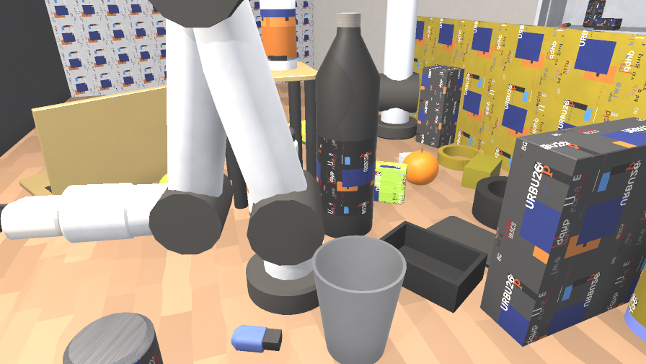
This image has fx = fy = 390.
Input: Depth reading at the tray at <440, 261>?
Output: Approximately 53.8 cm.
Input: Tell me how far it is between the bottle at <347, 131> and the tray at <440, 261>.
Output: Approximately 21.8 cm.
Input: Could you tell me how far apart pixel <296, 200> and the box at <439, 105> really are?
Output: Approximately 61.7 cm.
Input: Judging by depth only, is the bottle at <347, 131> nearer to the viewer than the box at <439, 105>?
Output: Yes.
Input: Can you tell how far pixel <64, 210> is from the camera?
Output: Approximately 43.0 cm.
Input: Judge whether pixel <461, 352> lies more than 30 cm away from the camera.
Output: Yes.
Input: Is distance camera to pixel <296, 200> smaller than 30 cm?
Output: No.
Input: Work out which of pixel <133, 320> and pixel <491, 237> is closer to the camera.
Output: Pixel <133, 320>.
